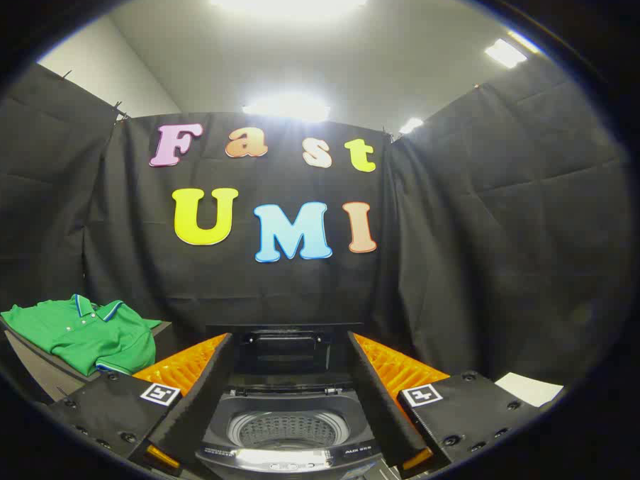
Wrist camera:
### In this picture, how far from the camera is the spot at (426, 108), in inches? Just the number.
91.2

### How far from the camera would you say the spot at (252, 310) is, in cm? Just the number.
96.2

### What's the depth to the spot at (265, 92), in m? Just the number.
2.177

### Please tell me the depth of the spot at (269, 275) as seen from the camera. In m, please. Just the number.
1.014

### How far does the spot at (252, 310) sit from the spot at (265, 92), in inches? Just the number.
106.0

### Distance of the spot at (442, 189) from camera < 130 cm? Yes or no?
Yes.

